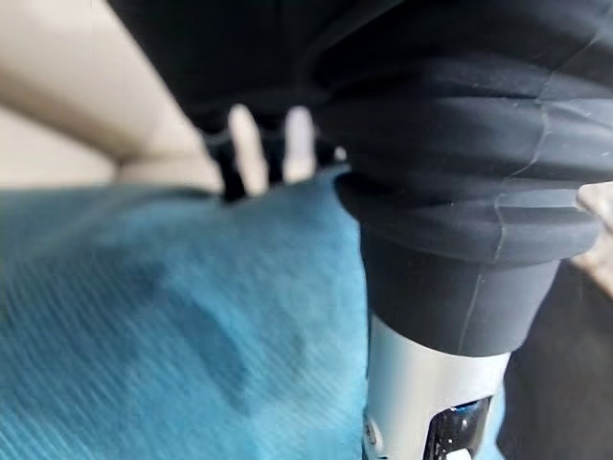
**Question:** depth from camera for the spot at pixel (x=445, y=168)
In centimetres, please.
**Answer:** 6.2

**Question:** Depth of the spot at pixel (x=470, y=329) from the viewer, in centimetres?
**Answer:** 7.8

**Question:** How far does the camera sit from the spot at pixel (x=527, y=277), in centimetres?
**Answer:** 7.2

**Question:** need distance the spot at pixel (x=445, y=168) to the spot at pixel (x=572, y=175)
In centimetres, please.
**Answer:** 2.7

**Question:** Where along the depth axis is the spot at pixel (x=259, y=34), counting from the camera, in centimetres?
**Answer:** 8.8

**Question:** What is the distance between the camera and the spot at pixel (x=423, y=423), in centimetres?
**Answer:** 9.2

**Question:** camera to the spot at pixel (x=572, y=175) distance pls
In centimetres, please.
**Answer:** 6.3

